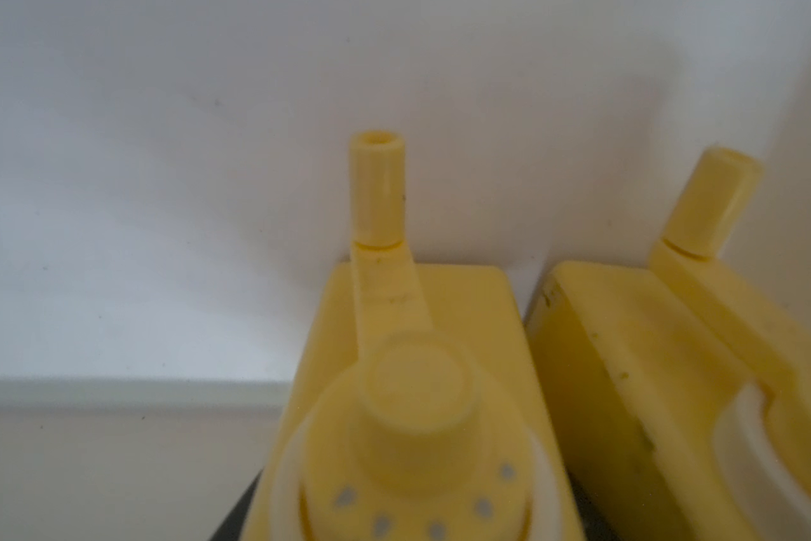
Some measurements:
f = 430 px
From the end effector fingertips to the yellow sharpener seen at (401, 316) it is 4 centimetres.
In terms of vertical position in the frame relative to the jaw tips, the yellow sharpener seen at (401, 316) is further up.
